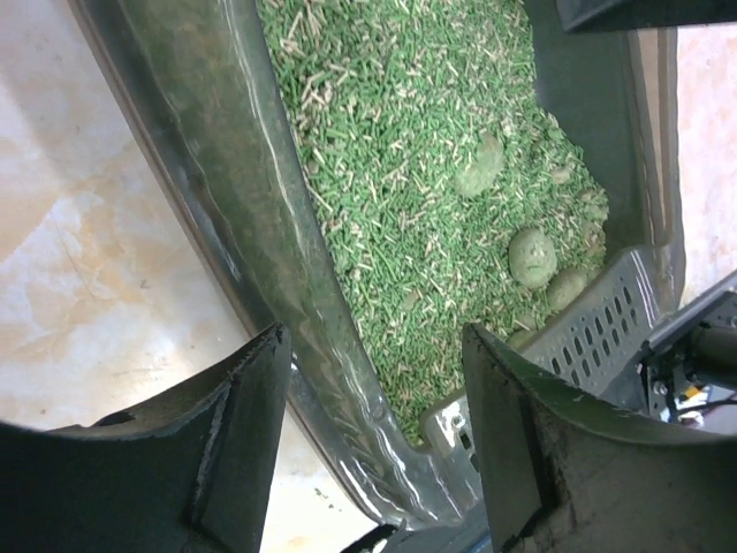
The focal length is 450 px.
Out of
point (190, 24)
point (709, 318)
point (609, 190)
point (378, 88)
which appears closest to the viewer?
point (190, 24)

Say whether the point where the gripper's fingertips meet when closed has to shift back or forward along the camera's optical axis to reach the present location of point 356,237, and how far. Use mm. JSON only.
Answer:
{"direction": "forward", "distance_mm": 63}

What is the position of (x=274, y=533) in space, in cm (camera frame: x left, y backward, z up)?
(5.7, -25.3, -14.6)

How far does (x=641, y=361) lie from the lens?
442 millimetres

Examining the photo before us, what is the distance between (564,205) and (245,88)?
0.246 meters

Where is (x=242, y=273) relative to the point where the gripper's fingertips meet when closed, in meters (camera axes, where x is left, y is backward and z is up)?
(0.046, -0.005, 0.020)

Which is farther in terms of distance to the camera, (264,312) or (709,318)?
(709,318)

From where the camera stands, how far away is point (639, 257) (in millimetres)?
269

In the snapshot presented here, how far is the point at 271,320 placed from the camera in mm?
162

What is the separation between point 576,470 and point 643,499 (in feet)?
0.038

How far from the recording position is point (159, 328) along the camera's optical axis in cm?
20.5

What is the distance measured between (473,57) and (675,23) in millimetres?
103

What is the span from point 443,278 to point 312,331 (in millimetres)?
126

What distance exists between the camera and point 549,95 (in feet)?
0.967

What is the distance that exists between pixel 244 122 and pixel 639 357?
0.453m

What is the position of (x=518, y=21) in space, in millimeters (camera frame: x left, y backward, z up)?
(-90, -279, 160)

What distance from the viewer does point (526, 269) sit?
0.269 meters

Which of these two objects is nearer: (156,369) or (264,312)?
(264,312)

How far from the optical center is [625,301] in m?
0.271

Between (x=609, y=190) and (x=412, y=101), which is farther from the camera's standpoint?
(x=609, y=190)

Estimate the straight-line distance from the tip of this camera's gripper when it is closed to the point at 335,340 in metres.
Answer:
0.014

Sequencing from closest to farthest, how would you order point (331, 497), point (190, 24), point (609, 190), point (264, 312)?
point (190, 24)
point (264, 312)
point (331, 497)
point (609, 190)

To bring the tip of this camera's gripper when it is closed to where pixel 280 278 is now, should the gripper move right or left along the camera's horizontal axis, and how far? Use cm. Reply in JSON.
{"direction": "left", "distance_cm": 3.2}

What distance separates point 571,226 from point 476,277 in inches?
3.19

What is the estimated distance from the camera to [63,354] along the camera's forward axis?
0.610 ft

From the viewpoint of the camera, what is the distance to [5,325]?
174mm

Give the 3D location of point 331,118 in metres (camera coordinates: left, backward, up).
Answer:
(0.018, -0.186, 0.066)
